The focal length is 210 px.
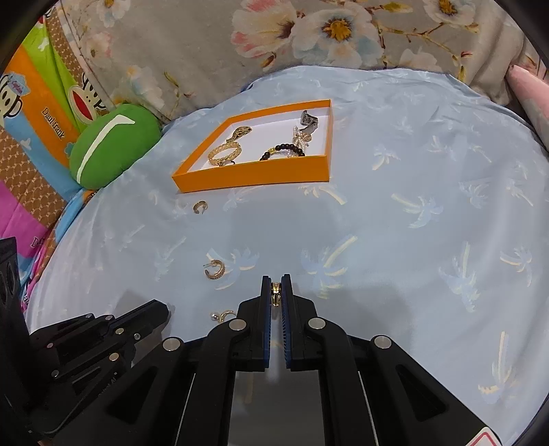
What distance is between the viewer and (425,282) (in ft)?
0.382

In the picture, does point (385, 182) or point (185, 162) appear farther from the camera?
point (185, 162)

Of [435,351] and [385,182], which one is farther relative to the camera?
[385,182]

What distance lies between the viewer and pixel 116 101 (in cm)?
51.8

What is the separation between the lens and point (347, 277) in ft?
0.458

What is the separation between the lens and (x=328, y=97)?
0.357 meters

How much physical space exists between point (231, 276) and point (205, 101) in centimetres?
58.9

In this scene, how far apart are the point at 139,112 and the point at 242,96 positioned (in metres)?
0.374

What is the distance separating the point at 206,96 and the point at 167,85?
0.139m

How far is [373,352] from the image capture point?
0.062 meters

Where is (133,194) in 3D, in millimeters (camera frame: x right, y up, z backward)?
(-282, 73, -350)

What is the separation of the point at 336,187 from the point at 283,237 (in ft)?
0.254

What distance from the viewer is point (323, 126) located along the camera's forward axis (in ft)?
0.999

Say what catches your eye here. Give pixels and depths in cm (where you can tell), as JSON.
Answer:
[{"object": "black bead bracelet", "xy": [281, 151]}, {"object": "small gold earring", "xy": [275, 293]}, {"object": "pearl earring", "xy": [225, 315]}, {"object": "orange tray", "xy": [254, 175], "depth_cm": 23.1}]

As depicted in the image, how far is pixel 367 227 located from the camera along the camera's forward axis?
0.162 m

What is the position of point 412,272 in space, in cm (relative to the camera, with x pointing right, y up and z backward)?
(9.6, -2.9, -12.5)

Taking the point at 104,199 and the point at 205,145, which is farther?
the point at 104,199

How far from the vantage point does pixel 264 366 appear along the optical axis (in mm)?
65
